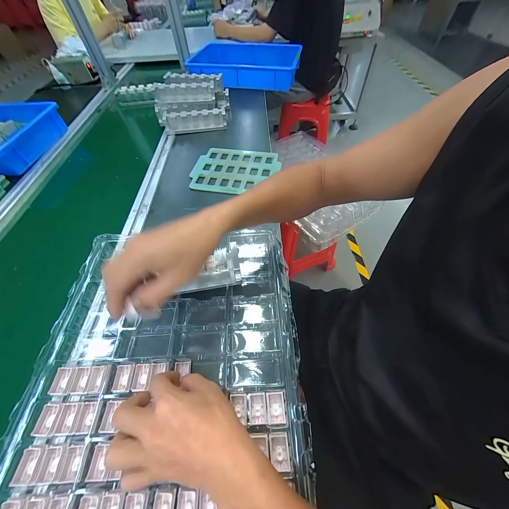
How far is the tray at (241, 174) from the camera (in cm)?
56.8
